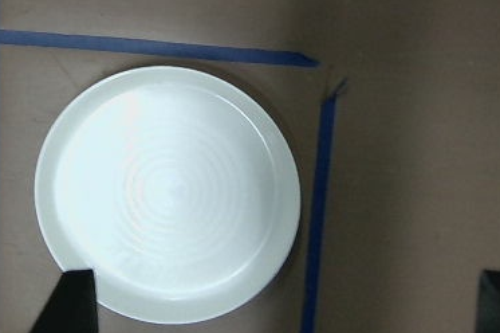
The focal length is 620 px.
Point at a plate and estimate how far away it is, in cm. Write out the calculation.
Pixel: (166, 183)
Edge pixels: (35, 194), (299, 194)
Size in the image = 299 - 35 = 264 px
Actual size ~ 18.4 cm
Distance = focal length * actual size / size in the image = 620 * 18.4 / 264 = 43.2 cm
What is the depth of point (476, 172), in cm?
43.5
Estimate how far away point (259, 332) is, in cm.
46.0
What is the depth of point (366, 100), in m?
0.430
